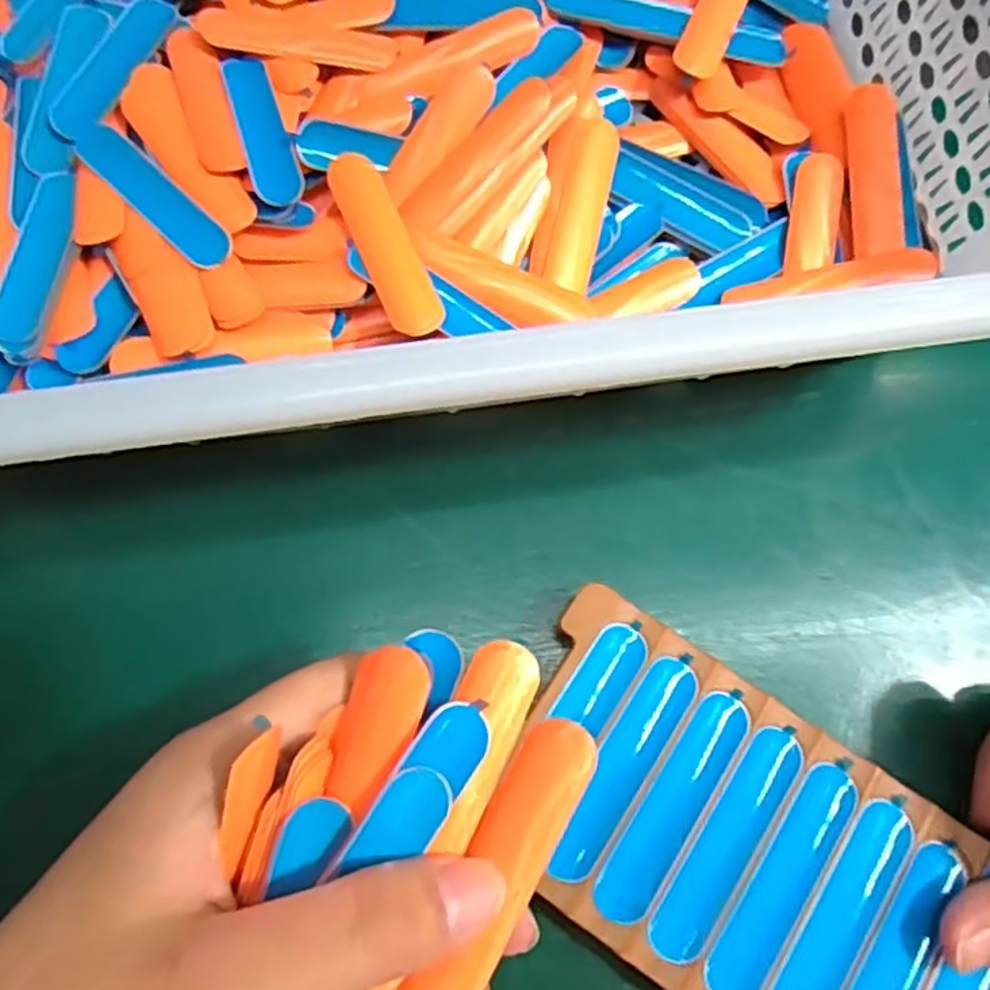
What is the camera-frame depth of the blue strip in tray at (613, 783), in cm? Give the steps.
Opposite edges: (688, 656), (553, 878)
True span parallel to the image plane ≈ 6.7 cm
Apparent span = √((688 − 553)² + (878 − 656)²) = 260 px
Focal length ≈ 770 px
Depth = focal length × true span / apparent span = 770 × 6.7 / 260 = 19.8 cm
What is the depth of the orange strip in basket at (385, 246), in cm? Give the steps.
Opposite edges: (343, 155), (426, 336)
True span parallel to the image plane ≈ 6.0 cm
Apparent span = √((426 − 343)² + (336 − 155)²) = 199 px
Depth = focal length × true span / apparent span = 770 × 6.0 / 199 = 23.2 cm
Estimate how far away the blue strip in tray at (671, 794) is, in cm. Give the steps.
Opposite edges: (736, 692), (606, 920)
True span parallel to the image plane ≈ 6.7 cm
Apparent span = √((736 − 606)² + (920 − 692)²) = 262 px
Depth = focal length × true span / apparent span = 770 × 6.7 / 262 = 19.7 cm
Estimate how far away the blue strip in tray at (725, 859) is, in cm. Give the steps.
Opposite edges: (789, 727), (662, 960)
True span parallel to the image plane ≈ 6.7 cm
Apparent span = √((789 − 662)² + (960 − 727)²) = 265 px
Depth = focal length × true span / apparent span = 770 × 6.7 / 265 = 19.5 cm
